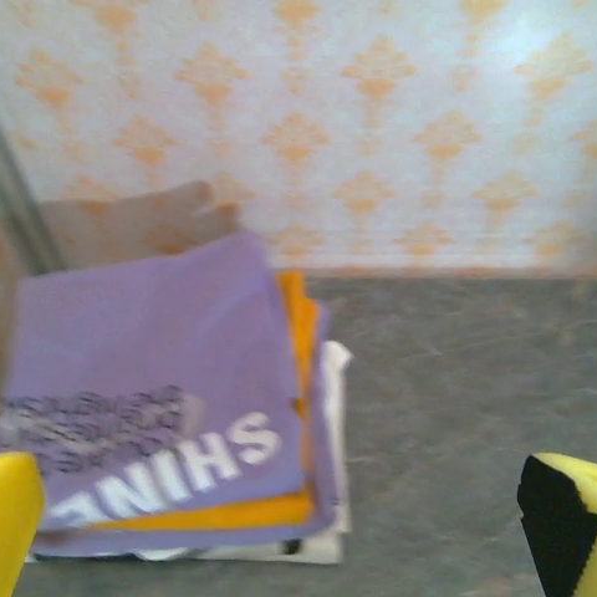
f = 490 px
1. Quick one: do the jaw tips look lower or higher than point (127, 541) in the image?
Higher.
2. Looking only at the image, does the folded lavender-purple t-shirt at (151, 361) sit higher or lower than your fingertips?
Higher.
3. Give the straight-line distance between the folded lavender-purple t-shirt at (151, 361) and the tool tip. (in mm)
278
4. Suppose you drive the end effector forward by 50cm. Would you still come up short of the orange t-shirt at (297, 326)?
No.
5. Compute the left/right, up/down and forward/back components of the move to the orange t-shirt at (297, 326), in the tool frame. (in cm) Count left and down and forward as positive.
-1.8, 11.6, 27.1
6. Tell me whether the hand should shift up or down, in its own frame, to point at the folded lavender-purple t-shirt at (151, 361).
down
